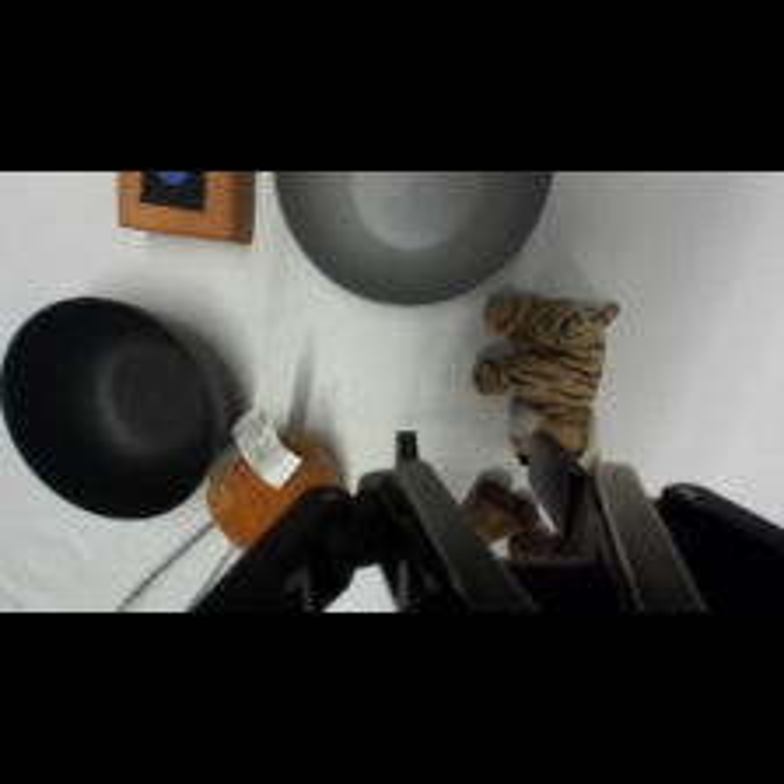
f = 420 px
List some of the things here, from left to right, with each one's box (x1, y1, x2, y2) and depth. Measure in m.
black bowl: [0, 301, 224, 518]; 0.381 m
orange wooden box: [119, 172, 256, 245]; 0.305 m
orange object with tag: [206, 434, 343, 550]; 0.308 m
gray bowl: [276, 172, 553, 304]; 0.327 m
tiger plush toy: [472, 298, 620, 458]; 0.303 m

